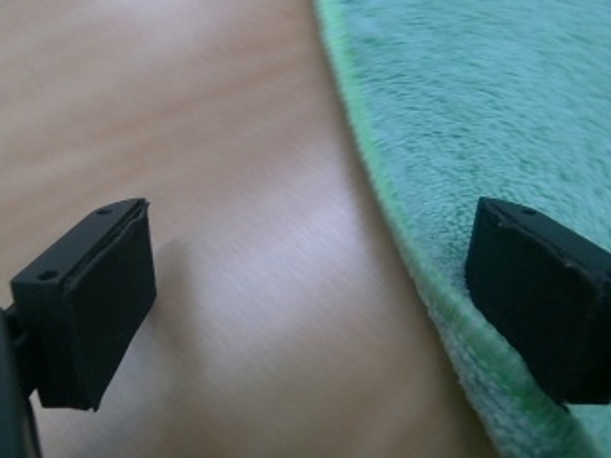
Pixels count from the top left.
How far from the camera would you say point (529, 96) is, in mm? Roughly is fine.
146
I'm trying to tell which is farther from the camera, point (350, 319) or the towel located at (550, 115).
towel located at (550, 115)
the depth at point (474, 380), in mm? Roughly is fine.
98
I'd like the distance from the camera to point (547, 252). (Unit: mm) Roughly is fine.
80
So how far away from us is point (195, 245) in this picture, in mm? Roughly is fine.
124
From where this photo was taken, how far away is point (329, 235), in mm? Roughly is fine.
126
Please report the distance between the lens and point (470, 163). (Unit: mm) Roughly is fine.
129
